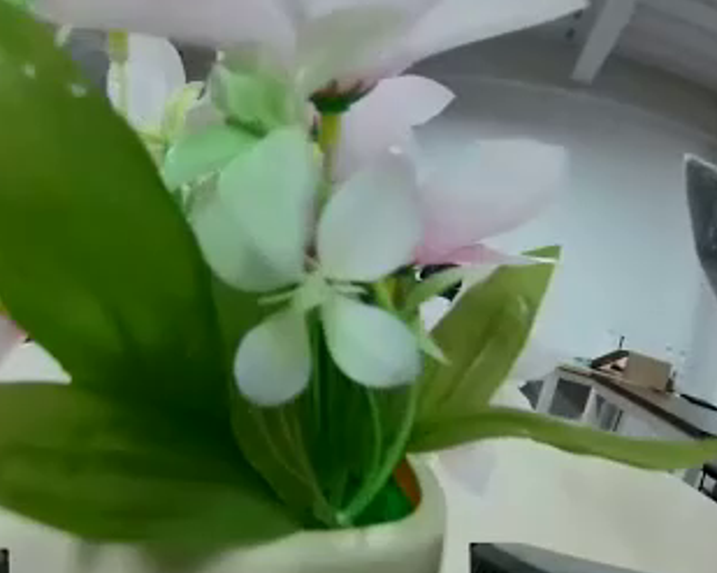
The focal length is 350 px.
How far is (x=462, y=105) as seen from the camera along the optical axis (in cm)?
277.3

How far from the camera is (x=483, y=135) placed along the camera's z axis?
9.000ft

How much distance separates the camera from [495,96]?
272.3 centimetres

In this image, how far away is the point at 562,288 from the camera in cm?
260.5
